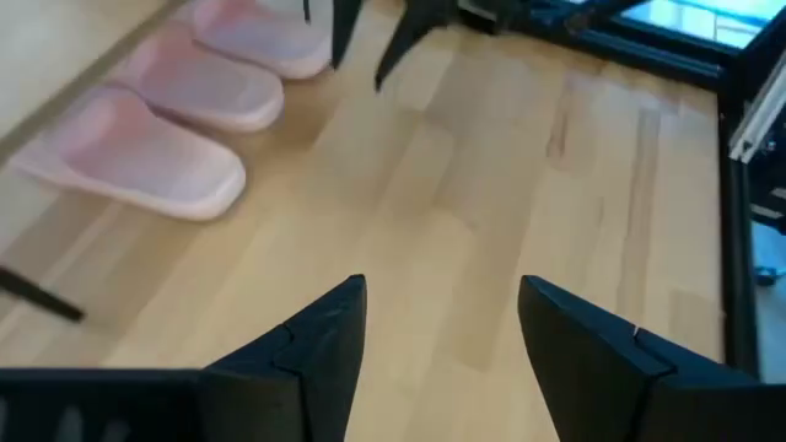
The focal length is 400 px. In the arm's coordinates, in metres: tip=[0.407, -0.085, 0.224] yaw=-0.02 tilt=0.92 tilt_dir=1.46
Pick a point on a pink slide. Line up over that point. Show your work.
Pink slide: at (111, 152)
Going straight down, the gripper lands at: (377, 406)
Error right in the image ≈ -0.269 m
Error up in the image ≈ 0.224 m
Image right, in the arm's axes = (cos(yaw), sin(yaw)) = (cos(-0.02), sin(-0.02)) = (1.000, -0.020)
Image up, in the arm's axes = (-sin(yaw), cos(yaw)) = (0.020, 1.000)
Move = error right × image right + error up × image up = -0.269 × (1.000, -0.020) + 0.224 × (0.020, 1.000) = (-0.265, 0.229) m
Target = tip + move = (0.407, -0.085) + (-0.265, 0.229) = (0.142, 0.144) m
Length of the move = √((-0.265)² + 0.229²) = 0.350 m
Lined up before the move (within 0.02 m)? 0.350 ≥ 0.02, so no
